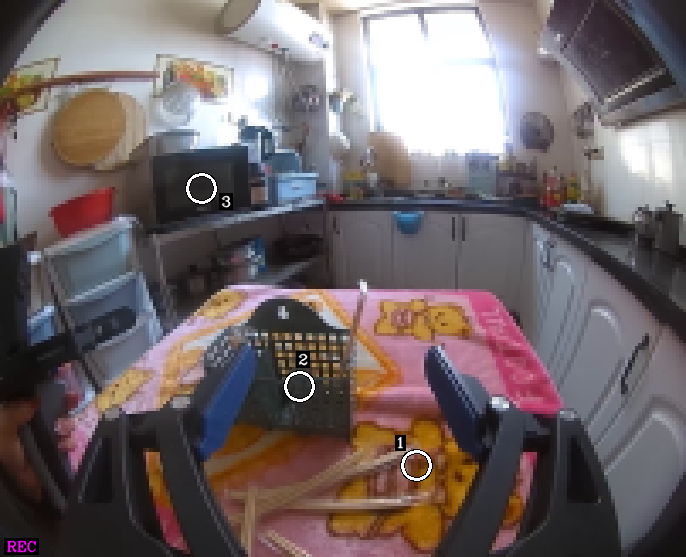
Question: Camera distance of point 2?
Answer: 262 mm

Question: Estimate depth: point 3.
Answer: 822 mm

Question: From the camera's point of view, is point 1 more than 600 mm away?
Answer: no

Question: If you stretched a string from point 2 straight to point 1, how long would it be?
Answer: 165 mm

